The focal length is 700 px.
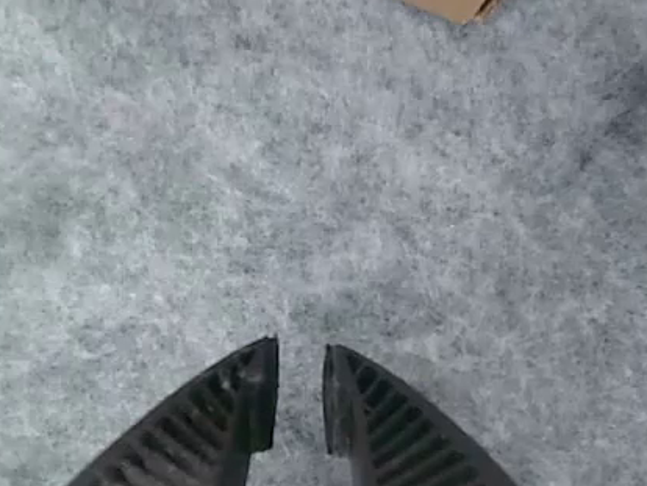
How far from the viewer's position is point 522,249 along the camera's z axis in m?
0.15

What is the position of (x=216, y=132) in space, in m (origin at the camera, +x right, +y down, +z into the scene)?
(-0.022, -0.023, 0.145)

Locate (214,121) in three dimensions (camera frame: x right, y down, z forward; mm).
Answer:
(-22, -25, 145)

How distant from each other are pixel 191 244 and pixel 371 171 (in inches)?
1.56

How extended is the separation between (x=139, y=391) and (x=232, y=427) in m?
0.04

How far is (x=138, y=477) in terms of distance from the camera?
0.09 metres

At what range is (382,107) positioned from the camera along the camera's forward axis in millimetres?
148

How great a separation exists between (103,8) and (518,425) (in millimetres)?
120

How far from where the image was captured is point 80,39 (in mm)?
144

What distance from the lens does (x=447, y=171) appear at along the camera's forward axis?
14.8 centimetres

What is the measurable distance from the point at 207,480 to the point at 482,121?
0.09 meters

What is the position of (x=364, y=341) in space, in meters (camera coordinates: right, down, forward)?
(0.008, 0.020, 0.143)

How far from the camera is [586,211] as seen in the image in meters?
0.15

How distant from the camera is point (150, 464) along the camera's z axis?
0.10m

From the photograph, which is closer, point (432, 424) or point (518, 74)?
point (432, 424)

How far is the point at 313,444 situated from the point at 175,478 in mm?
51

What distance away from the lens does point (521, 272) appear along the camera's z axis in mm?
147

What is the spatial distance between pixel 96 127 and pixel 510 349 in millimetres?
95

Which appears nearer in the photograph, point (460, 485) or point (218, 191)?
point (460, 485)

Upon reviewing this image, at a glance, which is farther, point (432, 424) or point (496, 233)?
point (496, 233)

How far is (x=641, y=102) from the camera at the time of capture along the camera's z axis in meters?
0.15
